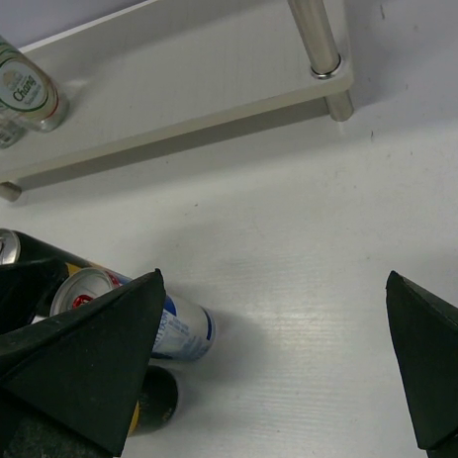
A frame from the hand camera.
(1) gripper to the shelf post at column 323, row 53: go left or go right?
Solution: right
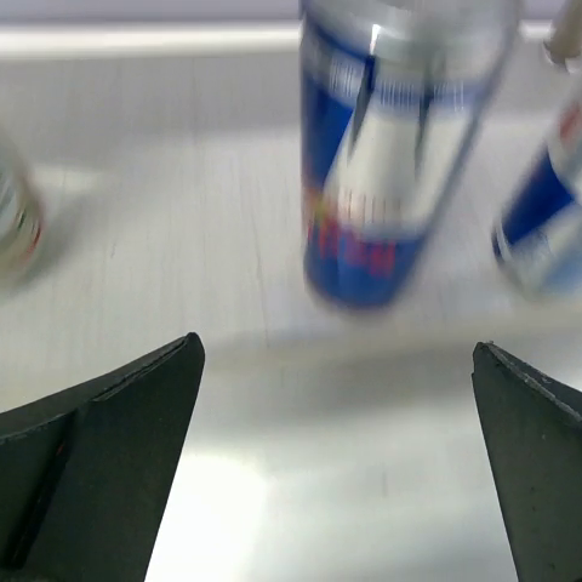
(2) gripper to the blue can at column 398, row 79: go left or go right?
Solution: right
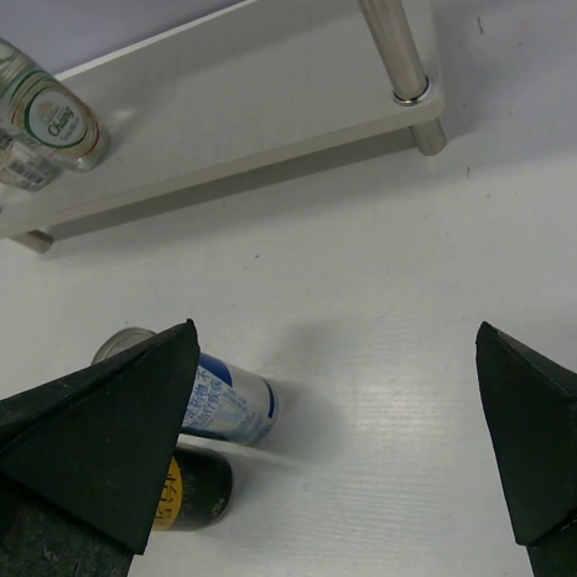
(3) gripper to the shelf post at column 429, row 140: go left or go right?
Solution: right
